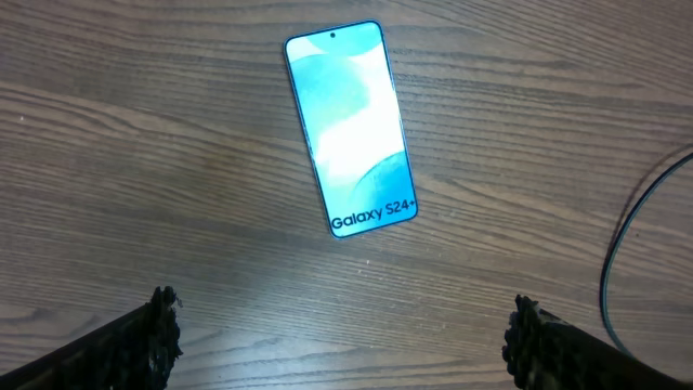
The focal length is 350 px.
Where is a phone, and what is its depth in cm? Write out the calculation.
Pixel: (338, 64)
Endpoints: (330, 28), (374, 227)
Span in pixels = sqrt((374 - 330)^2 + (227 - 28)^2) = 204 px
Real span ≈ 15.5 cm
Distance = focal length * real span / span in pixels = 350 * 15.5 / 204 = 26.6 cm
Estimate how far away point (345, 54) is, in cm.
26.1
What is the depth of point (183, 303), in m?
0.282
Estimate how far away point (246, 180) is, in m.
0.274
